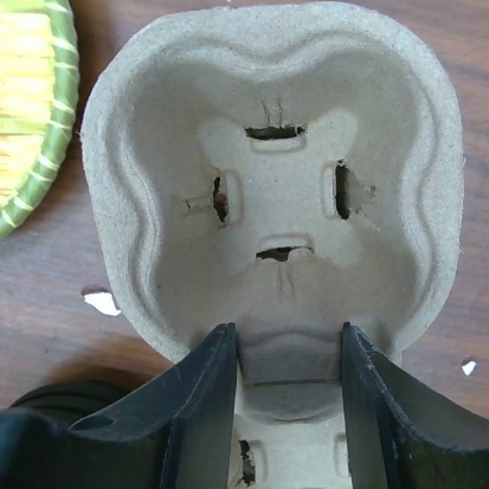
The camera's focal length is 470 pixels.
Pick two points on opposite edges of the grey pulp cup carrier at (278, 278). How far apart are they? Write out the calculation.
True size ~ 10.2 cm
Opposite edges: (113, 288), (457, 269)
Apparent size = sqrt((457 - 113)**2 + (288 - 269)**2) = 345 px
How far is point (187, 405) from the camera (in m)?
0.082
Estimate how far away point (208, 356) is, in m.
0.111
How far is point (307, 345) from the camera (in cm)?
14.5
